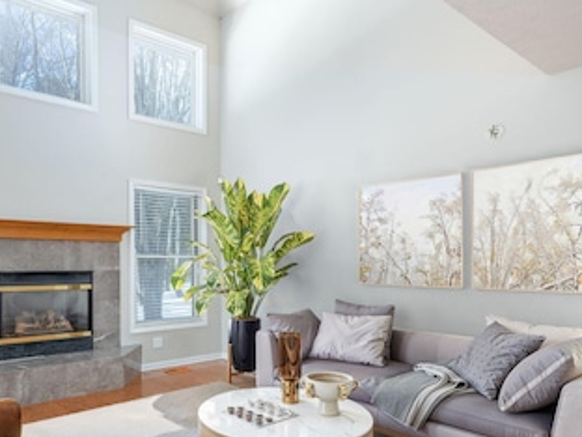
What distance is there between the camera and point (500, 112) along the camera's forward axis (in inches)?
170

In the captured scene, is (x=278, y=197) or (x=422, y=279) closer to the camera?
(x=422, y=279)

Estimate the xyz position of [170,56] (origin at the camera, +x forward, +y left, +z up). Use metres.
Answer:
(6.31, 1.57, 2.02)

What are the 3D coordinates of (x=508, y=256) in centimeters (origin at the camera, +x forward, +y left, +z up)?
(414, -160, -32)

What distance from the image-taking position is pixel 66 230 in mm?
4878

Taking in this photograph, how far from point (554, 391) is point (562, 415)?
0.49 ft

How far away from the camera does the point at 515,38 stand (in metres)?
3.40

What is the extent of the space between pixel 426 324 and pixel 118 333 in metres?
3.21

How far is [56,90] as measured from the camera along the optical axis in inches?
203

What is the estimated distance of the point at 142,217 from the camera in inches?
228

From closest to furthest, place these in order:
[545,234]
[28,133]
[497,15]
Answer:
1. [497,15]
2. [545,234]
3. [28,133]

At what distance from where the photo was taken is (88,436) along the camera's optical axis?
10.9 feet

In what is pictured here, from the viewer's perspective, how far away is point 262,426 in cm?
246

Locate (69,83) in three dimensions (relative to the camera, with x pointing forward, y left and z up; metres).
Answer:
(5.27, 2.45, 1.48)

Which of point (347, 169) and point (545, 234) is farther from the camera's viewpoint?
point (347, 169)

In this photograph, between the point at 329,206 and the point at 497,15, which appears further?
the point at 329,206

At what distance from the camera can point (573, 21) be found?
3204 millimetres

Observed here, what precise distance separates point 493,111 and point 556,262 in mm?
1267

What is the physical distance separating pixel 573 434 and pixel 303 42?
14.8ft

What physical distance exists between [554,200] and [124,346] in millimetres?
4248

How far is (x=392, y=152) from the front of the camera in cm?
495

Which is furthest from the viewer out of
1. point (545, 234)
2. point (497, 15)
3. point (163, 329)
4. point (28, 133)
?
point (163, 329)

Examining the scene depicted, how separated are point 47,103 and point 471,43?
396 centimetres
